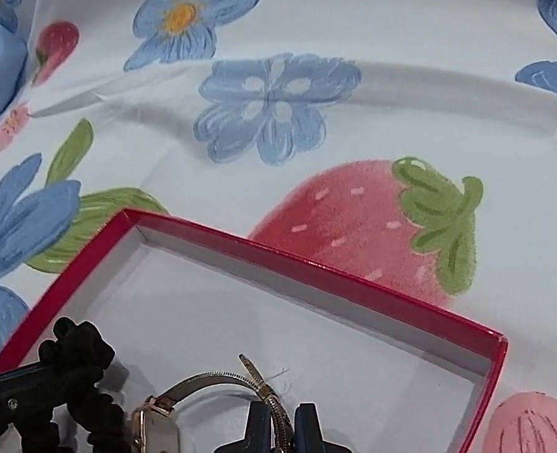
Input: Compare the depth of the spot at pixel (x=465, y=72) and the spot at pixel (x=245, y=349); which is closer to the camera?
Output: The spot at pixel (x=245, y=349)
Input: I'd like the distance from the camera to the spot at pixel (x=392, y=434).
Output: 4 inches
Input: Along the viewing direction, how far away is the spot at pixel (x=355, y=184)?
Output: 7 inches
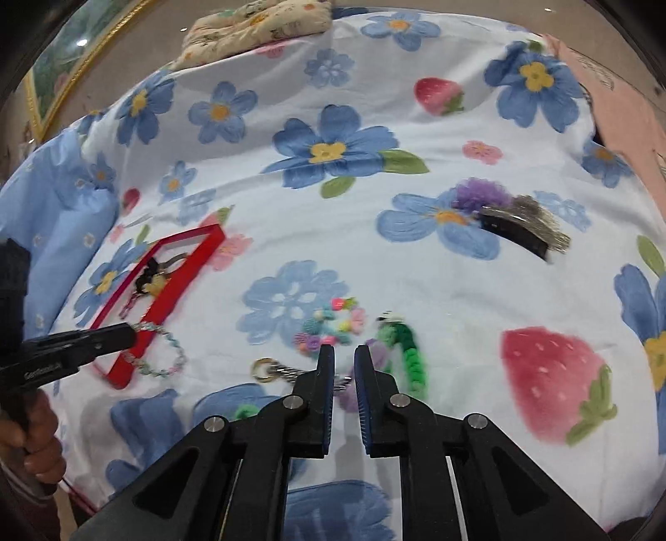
Input: Compare the depth of the spot at pixel (x=322, y=143) and the spot at pixel (x=123, y=328); which is closer to the camera?
Output: The spot at pixel (x=123, y=328)
Input: I'd like the distance from the camera to the spot at pixel (x=129, y=196).
Output: 24 inches
Input: Along the viewing direction, how far away is the spot at pixel (x=314, y=201)?
Output: 15 inches
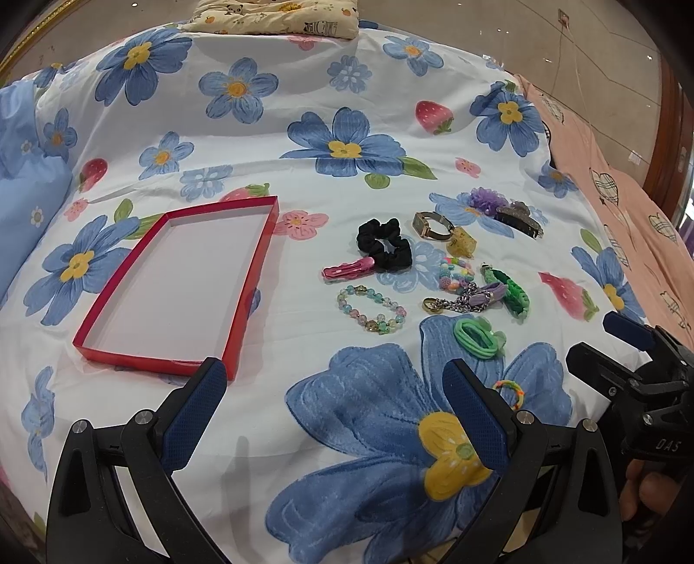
Input: Compare the depth of the spot at pixel (x=474, y=337) and the spot at pixel (x=336, y=509); which is closer to the camera?
Output: The spot at pixel (x=336, y=509)
Input: I'd like the distance from the camera to the spot at pixel (x=273, y=128).
Output: 21 inches
Input: Along the viewing direction, how far away is the spot at pixel (x=138, y=369)?
Output: 8 inches
